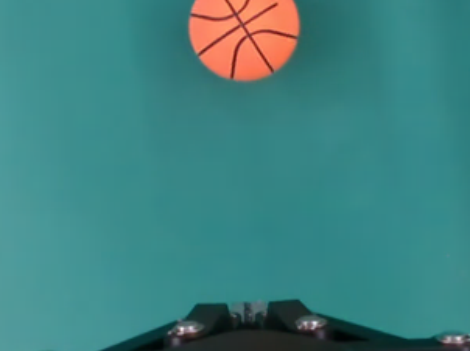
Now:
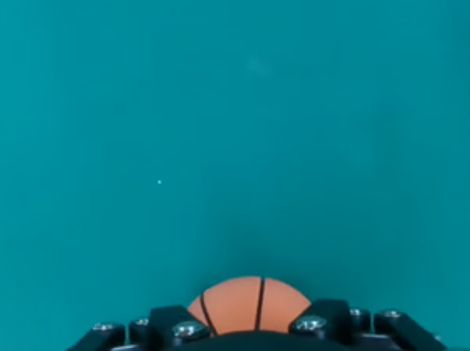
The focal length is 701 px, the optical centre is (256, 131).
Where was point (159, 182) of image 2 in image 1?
out of view
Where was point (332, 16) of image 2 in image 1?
out of view
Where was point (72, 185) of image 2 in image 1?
out of view
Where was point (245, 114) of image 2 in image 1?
out of view
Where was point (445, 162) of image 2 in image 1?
out of view
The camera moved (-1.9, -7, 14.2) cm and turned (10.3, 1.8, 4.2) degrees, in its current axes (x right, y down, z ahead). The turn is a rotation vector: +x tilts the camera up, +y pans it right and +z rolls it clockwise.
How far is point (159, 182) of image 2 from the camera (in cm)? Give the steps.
Match in image 1: out of view, so can't triangulate
Estimated depth ≈ 28.6 cm
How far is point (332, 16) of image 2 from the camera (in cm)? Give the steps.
Match in image 1: out of view, so can't triangulate
Estimated depth ≈ 29.0 cm
